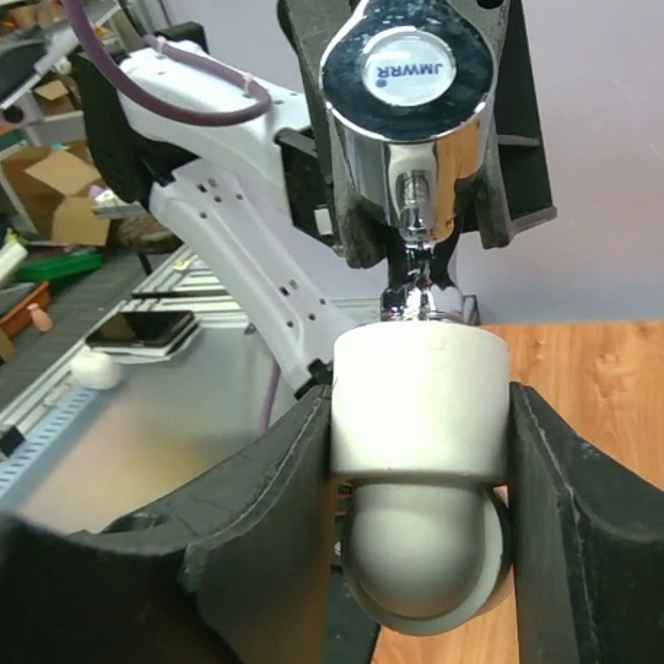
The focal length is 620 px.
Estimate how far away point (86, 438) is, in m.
0.72
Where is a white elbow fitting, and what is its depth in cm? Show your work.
Position in the image: (419, 370)
Endpoints: (419, 322), (421, 634)
Span in the image = √((421 - 419)² + (634 - 322)²) = 312 px
Real span ≈ 6.0 cm
Distance from the camera = focal length × real span / span in the image = 620 × 6.0 / 312 = 11.9 cm
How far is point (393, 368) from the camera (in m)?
0.12
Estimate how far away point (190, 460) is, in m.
0.66
